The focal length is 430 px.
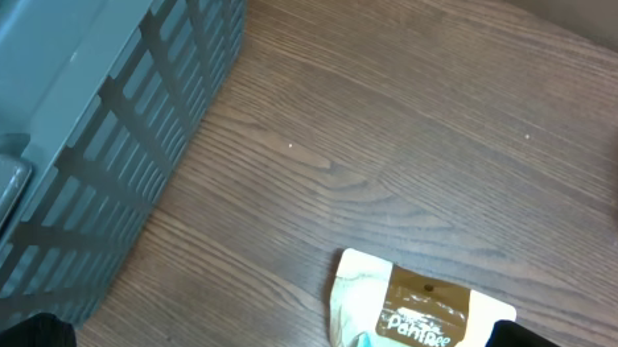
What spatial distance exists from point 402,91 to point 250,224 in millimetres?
206

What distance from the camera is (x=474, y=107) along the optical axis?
0.454 meters

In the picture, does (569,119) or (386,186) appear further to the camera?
(569,119)

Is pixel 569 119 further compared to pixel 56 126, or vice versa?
pixel 569 119

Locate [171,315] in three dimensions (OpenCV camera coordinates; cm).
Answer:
(-12.6, 13.1, 37.9)

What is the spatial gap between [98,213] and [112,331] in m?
0.166

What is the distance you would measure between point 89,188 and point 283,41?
283 millimetres

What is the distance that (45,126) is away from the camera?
174 millimetres

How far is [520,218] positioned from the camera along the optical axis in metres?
0.430

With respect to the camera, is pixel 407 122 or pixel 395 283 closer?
pixel 395 283

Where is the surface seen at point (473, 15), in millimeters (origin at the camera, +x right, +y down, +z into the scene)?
(176, -170, 481)

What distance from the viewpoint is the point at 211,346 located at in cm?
37.6

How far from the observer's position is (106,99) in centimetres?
20.1

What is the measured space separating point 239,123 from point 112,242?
171 mm

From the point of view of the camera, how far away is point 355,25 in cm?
46.6

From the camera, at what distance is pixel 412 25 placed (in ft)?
1.548

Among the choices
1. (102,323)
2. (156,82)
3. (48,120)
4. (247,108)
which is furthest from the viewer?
(247,108)

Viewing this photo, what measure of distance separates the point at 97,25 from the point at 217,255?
0.832ft

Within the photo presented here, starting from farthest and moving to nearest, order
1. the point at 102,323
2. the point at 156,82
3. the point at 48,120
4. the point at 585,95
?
the point at 585,95 > the point at 102,323 > the point at 156,82 > the point at 48,120

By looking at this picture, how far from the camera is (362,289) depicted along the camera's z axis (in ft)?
1.219

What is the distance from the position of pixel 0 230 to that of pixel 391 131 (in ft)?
1.151

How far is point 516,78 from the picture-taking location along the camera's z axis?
0.466 meters

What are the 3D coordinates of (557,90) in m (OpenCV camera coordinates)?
(0.257, -0.086, 0.466)
